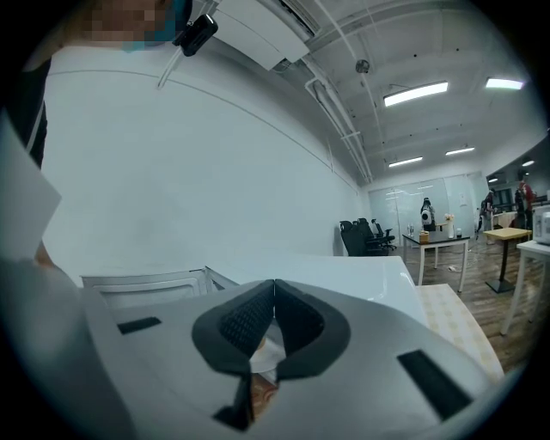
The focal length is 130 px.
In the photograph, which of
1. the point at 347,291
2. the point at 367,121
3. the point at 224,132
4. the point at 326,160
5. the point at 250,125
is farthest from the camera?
the point at 367,121

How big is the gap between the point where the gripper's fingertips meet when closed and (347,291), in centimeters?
11.3

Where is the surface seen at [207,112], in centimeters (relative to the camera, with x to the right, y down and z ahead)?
(-45.6, -72.5, 66.4)

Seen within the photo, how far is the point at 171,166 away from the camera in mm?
524

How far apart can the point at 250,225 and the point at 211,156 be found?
1.622 ft

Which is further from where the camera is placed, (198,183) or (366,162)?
(366,162)

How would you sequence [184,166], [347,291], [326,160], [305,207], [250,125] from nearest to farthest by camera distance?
[347,291] → [184,166] → [250,125] → [305,207] → [326,160]

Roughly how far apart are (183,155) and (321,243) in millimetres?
1579

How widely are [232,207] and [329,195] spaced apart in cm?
161.7

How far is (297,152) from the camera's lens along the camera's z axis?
1.386 m

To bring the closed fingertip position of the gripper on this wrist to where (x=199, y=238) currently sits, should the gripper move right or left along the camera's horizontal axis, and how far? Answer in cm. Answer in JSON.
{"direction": "left", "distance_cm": 37.9}

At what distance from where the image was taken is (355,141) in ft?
7.130

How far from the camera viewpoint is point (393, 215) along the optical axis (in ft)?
12.363

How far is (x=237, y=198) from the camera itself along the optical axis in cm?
79.2

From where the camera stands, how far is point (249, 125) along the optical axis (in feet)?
3.009

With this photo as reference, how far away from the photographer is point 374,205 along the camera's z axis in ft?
14.113

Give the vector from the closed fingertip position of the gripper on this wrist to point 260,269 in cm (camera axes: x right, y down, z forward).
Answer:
(-2.5, 6.0, 17.1)

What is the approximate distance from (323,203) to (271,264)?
1.569 metres

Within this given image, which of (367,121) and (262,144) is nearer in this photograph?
(262,144)

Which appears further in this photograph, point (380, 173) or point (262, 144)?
point (380, 173)

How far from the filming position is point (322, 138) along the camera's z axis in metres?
2.124

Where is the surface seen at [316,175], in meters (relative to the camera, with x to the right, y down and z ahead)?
(0.561, -0.589, 1.652)

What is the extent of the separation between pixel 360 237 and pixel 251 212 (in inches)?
91.46

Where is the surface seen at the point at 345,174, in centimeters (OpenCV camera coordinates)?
(171.9, -111.5, 285.8)

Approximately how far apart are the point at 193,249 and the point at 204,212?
0.200 meters

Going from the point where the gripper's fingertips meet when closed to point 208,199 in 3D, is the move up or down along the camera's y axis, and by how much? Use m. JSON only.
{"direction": "up", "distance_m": 0.160}

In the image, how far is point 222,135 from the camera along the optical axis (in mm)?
740
